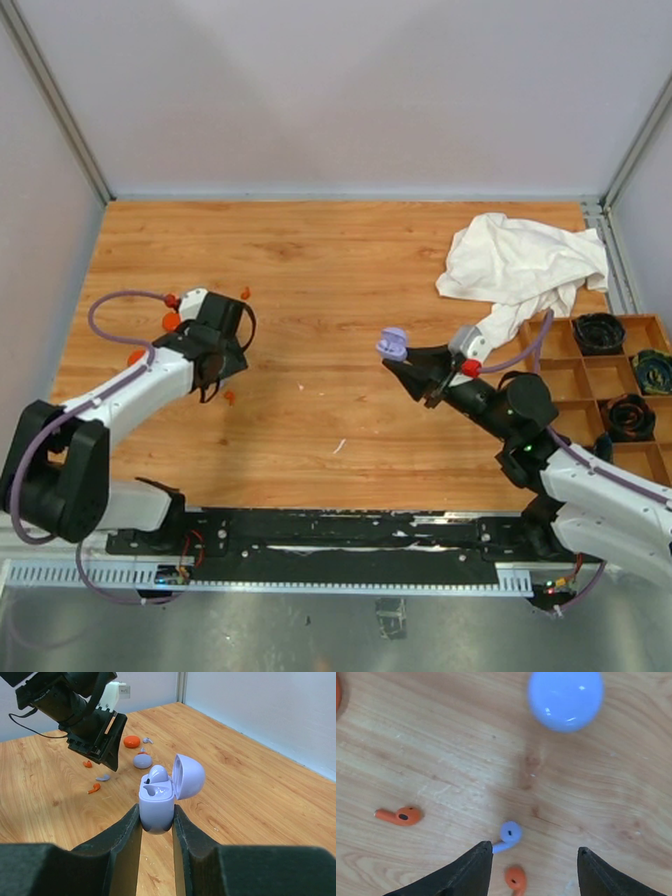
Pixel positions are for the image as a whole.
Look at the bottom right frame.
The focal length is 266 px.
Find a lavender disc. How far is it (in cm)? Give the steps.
Position in the image: (565, 690)
Edges: (528, 692), (603, 692)
Size in pixels = 603 - 528 = 75 px
Physical size ≈ 4.7 cm
Depth = focal length · physical size / size in pixels = 266 · 4.7 / 75 = 16.7 cm
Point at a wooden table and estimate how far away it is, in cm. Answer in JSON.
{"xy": [665, 788], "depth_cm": 19.8}
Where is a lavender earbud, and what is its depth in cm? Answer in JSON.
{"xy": [510, 833], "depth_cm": 19.7}
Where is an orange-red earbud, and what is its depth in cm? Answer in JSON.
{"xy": [514, 882], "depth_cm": 19.8}
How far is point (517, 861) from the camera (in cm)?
20.3
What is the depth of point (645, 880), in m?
0.21
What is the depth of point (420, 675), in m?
0.17
